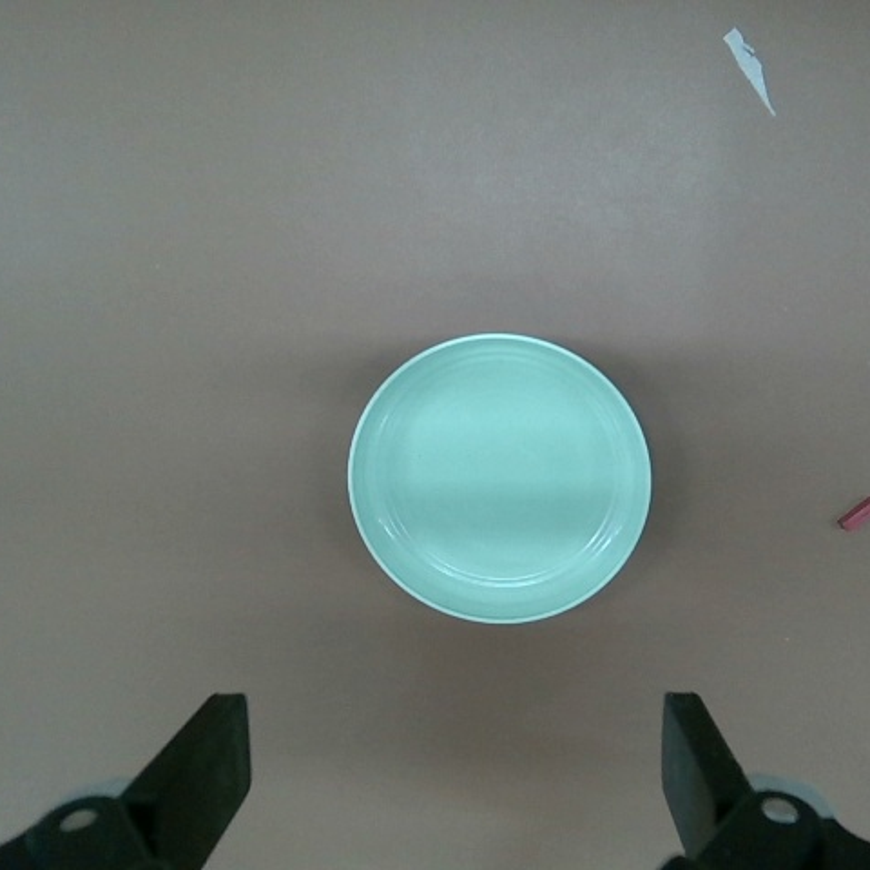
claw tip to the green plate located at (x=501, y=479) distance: 316 mm
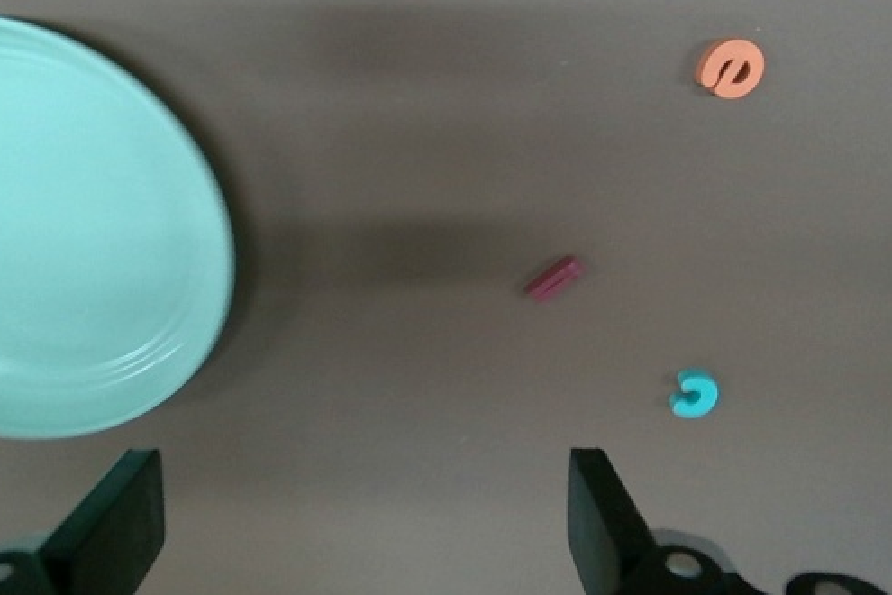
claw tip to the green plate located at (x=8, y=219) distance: 234 mm
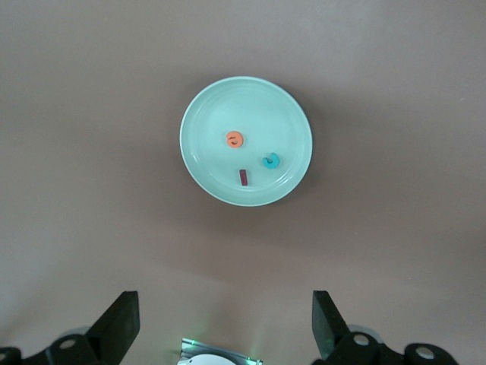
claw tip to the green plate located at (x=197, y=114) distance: 329 mm
